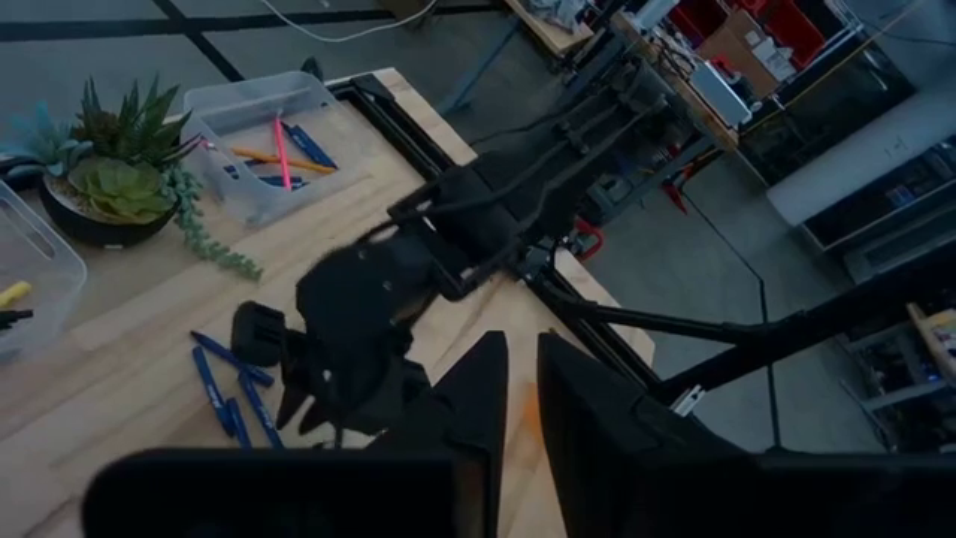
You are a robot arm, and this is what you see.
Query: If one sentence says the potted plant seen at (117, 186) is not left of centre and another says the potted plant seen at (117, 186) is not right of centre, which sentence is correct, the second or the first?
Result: the second
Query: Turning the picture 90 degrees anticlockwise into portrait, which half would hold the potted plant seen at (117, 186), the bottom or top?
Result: bottom
